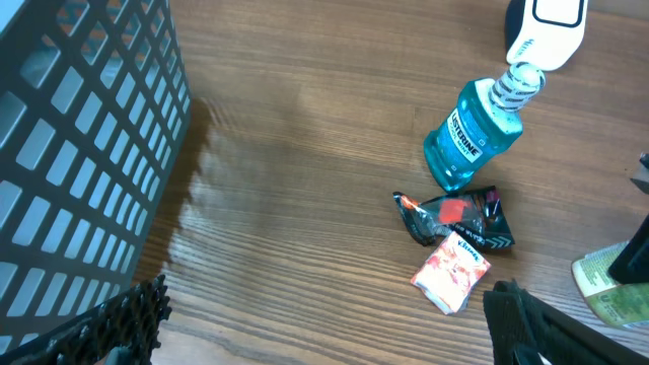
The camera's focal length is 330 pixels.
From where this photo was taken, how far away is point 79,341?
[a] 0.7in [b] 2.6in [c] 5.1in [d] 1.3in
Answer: [b] 2.6in
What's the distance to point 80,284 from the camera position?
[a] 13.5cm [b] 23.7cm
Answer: [b] 23.7cm
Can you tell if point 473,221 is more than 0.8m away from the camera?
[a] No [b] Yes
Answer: [a] No
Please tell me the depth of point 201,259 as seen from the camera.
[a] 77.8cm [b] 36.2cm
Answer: [b] 36.2cm
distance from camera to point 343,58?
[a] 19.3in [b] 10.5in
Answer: [a] 19.3in
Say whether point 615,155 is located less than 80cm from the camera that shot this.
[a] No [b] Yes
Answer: [b] Yes
